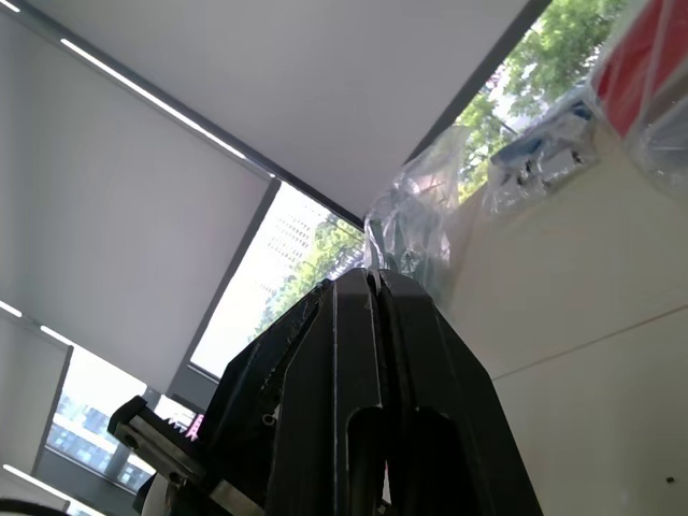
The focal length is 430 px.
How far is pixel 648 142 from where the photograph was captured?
265 mm

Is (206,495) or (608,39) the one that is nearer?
(206,495)

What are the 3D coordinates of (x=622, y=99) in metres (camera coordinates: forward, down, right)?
(0.298, -0.113, 0.202)

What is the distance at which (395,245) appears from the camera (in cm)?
57.7

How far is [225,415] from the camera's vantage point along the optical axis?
0.12 meters

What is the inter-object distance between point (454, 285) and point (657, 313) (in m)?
0.29

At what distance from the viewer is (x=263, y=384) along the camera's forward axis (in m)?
0.11

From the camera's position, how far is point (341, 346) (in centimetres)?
6.4

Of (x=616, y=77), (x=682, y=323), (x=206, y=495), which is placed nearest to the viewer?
(x=206, y=495)

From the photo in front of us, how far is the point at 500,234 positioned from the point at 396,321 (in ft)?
1.50

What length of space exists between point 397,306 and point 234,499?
0.248 feet

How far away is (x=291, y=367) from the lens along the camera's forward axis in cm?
6.4

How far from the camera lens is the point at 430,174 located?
0.57 meters

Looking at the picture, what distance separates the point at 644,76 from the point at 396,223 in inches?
13.44

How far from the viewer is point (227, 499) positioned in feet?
0.36

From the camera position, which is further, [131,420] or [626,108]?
[626,108]

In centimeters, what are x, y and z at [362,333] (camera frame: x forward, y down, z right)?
(6.7, 1.2, 0.4)

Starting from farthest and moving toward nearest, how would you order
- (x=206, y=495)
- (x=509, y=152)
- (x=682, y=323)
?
1. (x=509, y=152)
2. (x=682, y=323)
3. (x=206, y=495)

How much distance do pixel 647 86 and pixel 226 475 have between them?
12.79 inches

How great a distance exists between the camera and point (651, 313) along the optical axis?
24.5 cm

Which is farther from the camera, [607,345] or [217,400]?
[607,345]

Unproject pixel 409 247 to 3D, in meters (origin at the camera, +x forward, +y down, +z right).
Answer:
(0.565, -0.014, 0.094)
